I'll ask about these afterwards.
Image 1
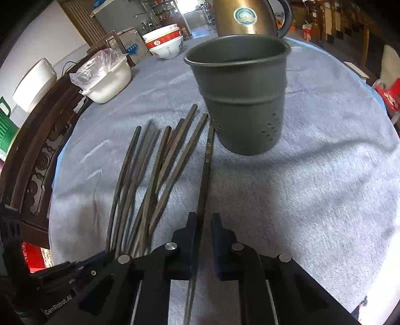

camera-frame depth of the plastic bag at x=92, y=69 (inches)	10.2
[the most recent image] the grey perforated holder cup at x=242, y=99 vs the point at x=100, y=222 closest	grey perforated holder cup at x=242, y=99
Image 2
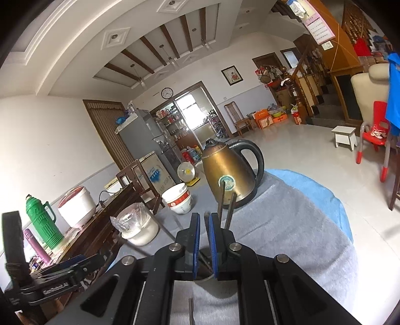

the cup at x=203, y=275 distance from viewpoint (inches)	8.3
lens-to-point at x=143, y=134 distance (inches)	109.5
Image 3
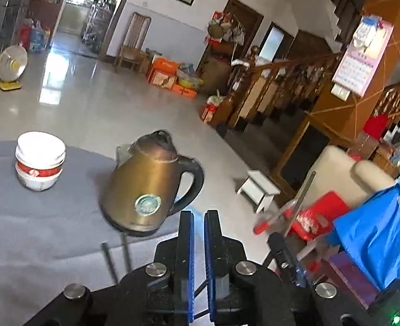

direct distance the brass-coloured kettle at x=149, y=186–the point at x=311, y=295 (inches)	18.2
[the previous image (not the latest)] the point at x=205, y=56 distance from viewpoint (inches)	141.8
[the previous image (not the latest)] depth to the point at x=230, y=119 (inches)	171.6
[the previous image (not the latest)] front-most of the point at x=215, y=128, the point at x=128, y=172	point at x=128, y=172
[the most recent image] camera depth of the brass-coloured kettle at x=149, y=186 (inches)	20.1
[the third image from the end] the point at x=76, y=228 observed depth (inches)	7.2
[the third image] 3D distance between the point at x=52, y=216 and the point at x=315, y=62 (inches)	151.9
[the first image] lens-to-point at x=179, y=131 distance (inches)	7.3
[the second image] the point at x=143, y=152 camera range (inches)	114.5
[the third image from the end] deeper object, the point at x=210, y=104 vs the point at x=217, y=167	point at x=217, y=167
